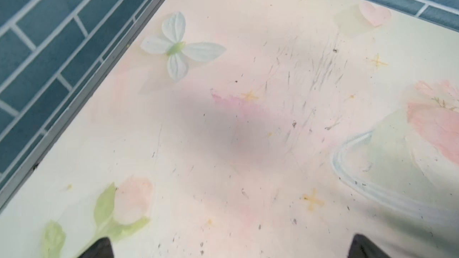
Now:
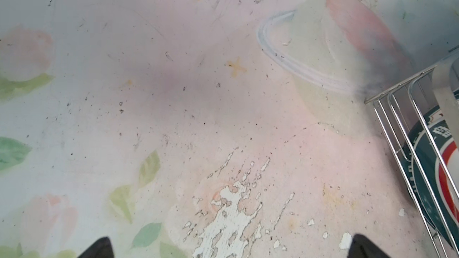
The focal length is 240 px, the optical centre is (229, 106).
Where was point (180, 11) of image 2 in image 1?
[254, 147]
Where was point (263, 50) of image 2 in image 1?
[339, 179]
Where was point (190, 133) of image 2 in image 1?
out of view
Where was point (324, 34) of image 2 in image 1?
[412, 153]
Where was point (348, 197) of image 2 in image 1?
out of view
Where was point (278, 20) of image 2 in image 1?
[352, 143]
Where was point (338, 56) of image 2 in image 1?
[436, 179]
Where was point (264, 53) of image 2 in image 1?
[341, 182]
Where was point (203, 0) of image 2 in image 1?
[274, 133]
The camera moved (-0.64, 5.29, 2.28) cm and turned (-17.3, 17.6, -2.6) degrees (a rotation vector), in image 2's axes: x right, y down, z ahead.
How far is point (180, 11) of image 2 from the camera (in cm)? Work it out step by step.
Same point in image 1: (254, 147)
Lens distortion: small, but non-square pixels can throw off triangulation
Estimated depth ≈ 25.7 cm
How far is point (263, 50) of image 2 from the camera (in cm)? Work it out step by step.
Same point in image 1: (339, 179)
Lens distortion: small, but non-square pixels can throw off triangulation
Estimated depth ≈ 28.5 cm
